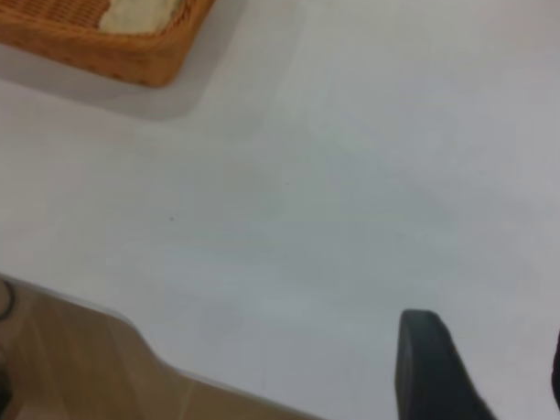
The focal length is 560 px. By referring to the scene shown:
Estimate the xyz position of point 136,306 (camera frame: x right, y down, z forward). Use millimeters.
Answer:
(-107, 73, 419)

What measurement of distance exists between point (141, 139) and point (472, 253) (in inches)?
11.77

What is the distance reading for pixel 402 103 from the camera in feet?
1.756

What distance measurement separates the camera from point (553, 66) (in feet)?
1.890

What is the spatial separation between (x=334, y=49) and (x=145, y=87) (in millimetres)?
190

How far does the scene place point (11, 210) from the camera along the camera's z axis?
44.7 cm

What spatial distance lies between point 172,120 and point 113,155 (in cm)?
6.2

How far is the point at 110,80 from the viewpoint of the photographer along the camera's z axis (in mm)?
516

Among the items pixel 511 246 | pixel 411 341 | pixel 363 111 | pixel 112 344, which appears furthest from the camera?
pixel 363 111

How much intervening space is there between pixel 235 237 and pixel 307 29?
0.806 feet

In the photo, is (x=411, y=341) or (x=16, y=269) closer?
(x=411, y=341)

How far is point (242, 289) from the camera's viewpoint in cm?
43.2

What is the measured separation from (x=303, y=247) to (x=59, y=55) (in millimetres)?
262

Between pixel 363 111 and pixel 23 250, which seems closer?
pixel 23 250

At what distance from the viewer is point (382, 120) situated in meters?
0.523

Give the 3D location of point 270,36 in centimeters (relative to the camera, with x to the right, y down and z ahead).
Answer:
(-1.0, -17.5, 56.1)

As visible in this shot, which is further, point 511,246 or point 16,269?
point 511,246

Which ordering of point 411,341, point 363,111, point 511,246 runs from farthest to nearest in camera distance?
point 363,111, point 511,246, point 411,341

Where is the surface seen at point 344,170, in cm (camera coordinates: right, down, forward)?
(5.7, -3.5, 49.3)

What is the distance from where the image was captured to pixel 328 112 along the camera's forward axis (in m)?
0.522

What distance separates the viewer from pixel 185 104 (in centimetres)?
51.1

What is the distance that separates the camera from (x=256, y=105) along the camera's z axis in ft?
1.700

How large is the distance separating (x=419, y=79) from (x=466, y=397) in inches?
19.68
